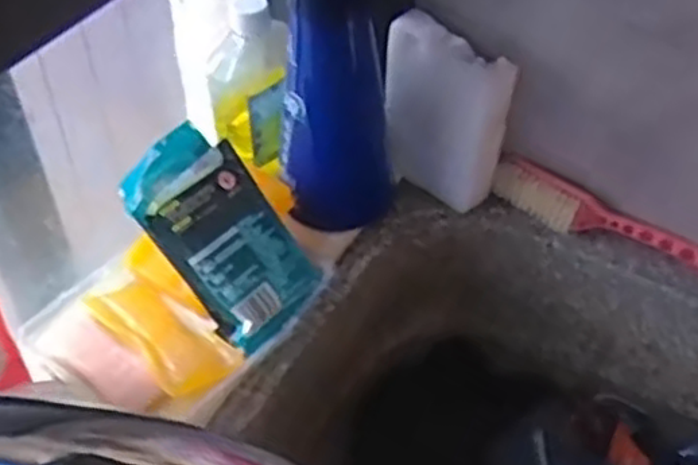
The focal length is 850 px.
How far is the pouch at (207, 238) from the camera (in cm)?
55.5
